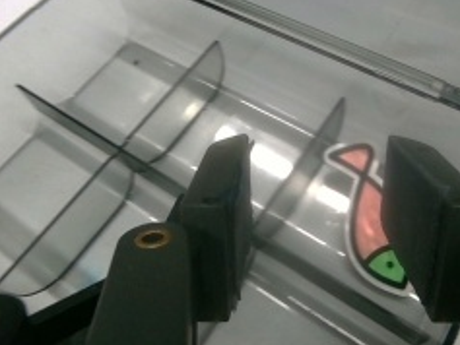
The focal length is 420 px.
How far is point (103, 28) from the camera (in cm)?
19.6
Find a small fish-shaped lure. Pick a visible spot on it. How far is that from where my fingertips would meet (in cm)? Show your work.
Where the fingertips would meet: at (317, 183), depth ≈ 11.2 cm
Small fish-shaped lure: at (350, 157), depth ≈ 16.7 cm
Forward = object depth − fingertip depth = 16.7 − 11.2 = 5.5 cm
Right of the fingertips ≈ 1.7 cm
Down from the fingertips ≈ -0.7 cm
Distance = √(forward² + right² + down²) = √(5.5² + 1.7² + (-0.7)²) = 5.8 cm
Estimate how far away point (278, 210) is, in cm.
14.5
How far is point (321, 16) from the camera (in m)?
0.208
